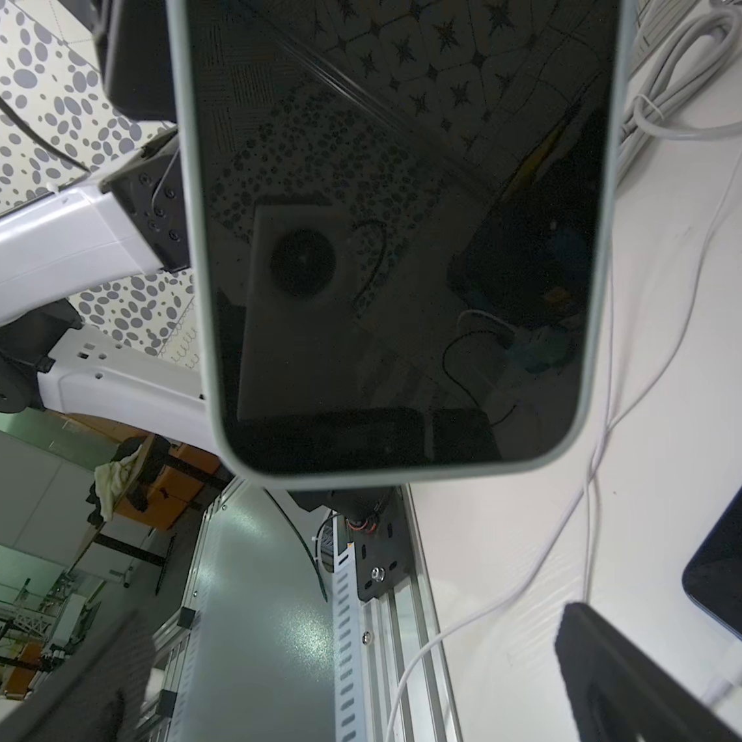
The gripper should point straight at the phone @ column 388, row 229. How far must it move in each in-plane direction (cm)? Use a full sentence.
=> For a straight-on approach to the phone @ column 388, row 229, shift the end effector 0.6 centimetres right and 7.6 centimetres up.
what's the forward distance to the phone @ column 388, row 229 from the fingertips along the approach axis
In cm, please. Use a full sentence.
=> The forward distance from the fingertips along the gripper's axis to the phone @ column 388, row 229 is 1.4 centimetres.
